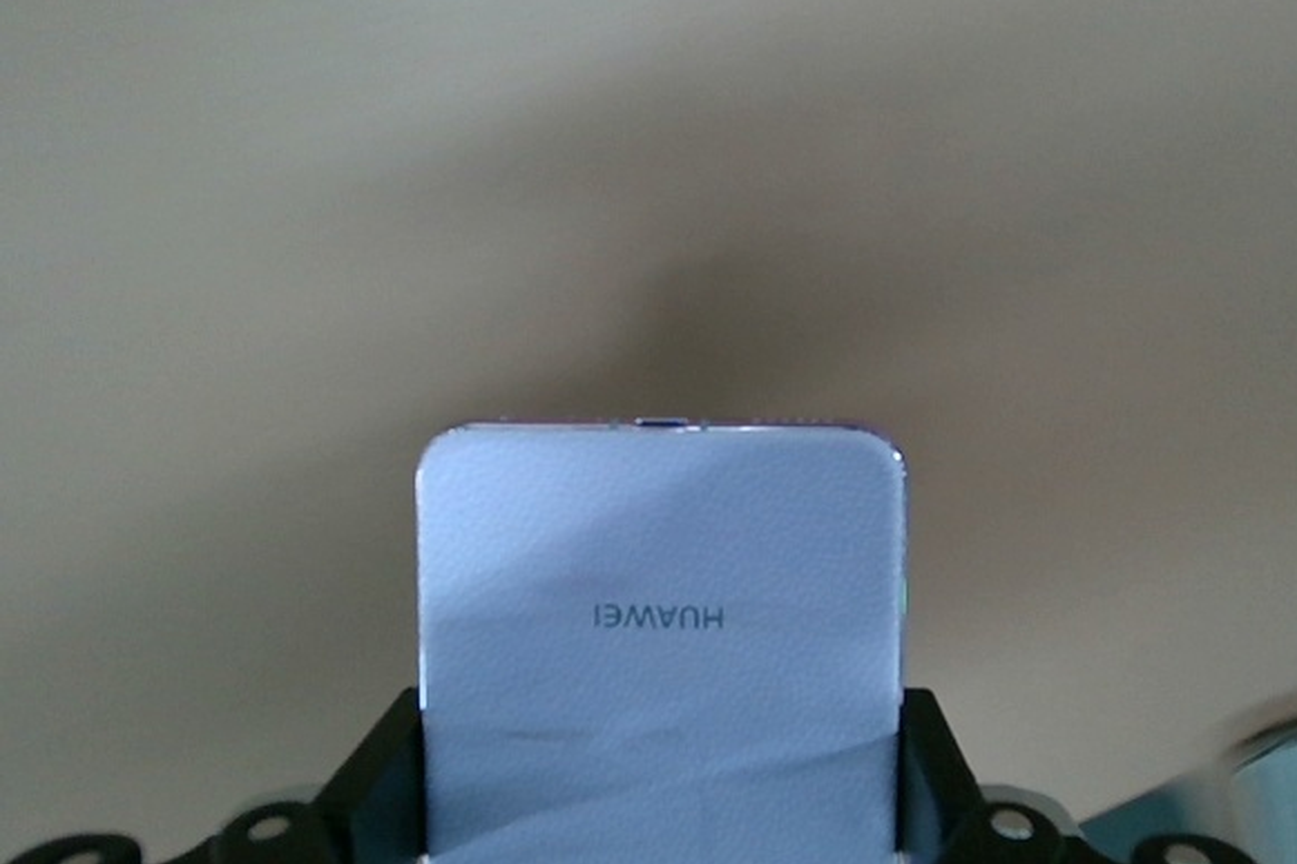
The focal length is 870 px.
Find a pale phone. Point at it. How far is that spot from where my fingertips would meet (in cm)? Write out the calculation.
Where the fingertips would meet: pixel (667, 718), depth ≈ 16.4 cm
Pale phone: pixel (661, 603), depth ≈ 13.3 cm
Ahead = object depth - fingertip depth = 13.3 - 16.4 = -3.1 cm
Right of the fingertips ≈ 0.1 cm
Down from the fingertips ≈ -3.0 cm
Straight-line distance = √(ahead² + right² + down²) = √((-3.1)² + 0.1² + (-3.0)²) = 4.3 cm
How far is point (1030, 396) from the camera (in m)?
0.311
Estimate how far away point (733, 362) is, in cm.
29.3
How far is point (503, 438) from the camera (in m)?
0.133
